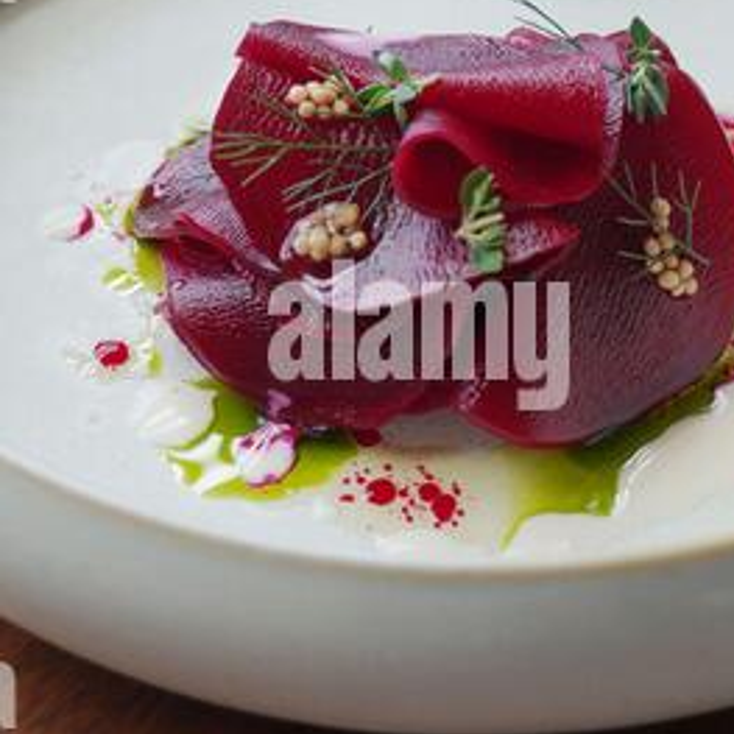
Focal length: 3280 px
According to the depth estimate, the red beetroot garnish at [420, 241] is 54 centimeters from the camera.
